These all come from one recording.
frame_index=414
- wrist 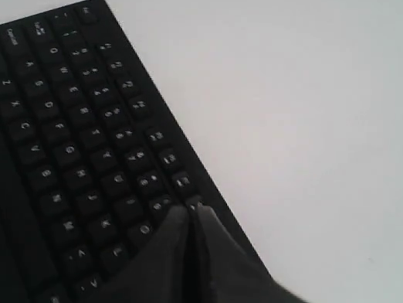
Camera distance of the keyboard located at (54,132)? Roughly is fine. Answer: 0.25 meters, roughly.
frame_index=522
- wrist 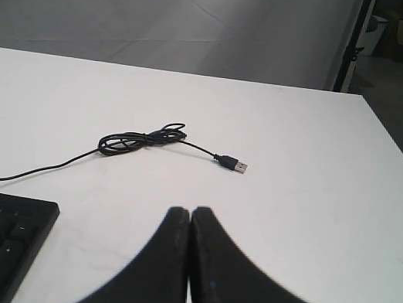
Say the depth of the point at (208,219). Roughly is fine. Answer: Roughly 0.11 meters.
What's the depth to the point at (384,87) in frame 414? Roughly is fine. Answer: About 0.34 meters from the camera.
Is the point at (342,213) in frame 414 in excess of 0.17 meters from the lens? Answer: yes
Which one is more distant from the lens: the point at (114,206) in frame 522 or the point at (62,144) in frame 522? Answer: Looks like the point at (62,144) in frame 522.
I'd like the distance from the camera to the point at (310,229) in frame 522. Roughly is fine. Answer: 0.37 meters, roughly.
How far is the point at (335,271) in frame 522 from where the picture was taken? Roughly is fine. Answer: I'd estimate 0.33 meters.
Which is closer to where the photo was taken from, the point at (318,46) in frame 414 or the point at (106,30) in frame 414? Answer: The point at (106,30) in frame 414.
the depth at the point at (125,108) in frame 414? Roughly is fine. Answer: That's 0.27 meters.
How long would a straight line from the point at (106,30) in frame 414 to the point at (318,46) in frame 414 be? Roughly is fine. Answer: Looks like 0.19 meters.
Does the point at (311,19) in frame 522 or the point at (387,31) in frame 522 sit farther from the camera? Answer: the point at (387,31) in frame 522
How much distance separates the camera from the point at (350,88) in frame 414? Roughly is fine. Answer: The point at (350,88) in frame 414 sits about 0.34 meters away.
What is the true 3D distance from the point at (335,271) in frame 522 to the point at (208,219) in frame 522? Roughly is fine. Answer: 0.26 meters
